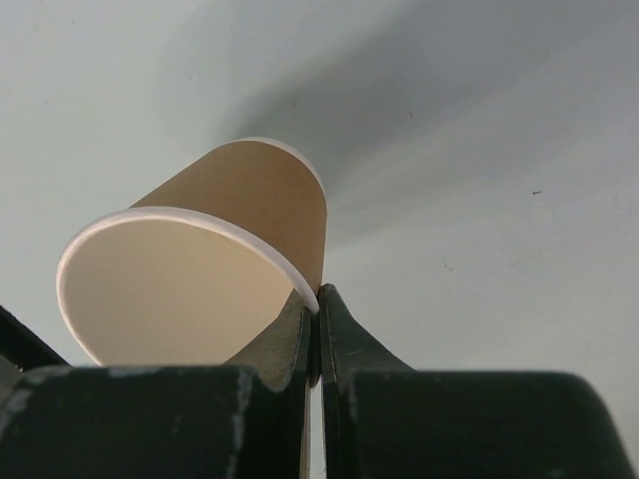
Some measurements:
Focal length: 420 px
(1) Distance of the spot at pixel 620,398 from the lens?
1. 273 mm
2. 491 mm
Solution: 1. 273 mm
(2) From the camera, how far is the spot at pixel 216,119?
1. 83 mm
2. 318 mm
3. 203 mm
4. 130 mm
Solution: 3. 203 mm
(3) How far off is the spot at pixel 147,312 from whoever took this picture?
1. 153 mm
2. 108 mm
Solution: 1. 153 mm
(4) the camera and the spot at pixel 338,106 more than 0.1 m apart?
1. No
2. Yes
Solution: 2. Yes
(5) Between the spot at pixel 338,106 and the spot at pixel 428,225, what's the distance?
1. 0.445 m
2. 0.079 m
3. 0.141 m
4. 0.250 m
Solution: 2. 0.079 m
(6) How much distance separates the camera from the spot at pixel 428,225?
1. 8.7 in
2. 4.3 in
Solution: 1. 8.7 in
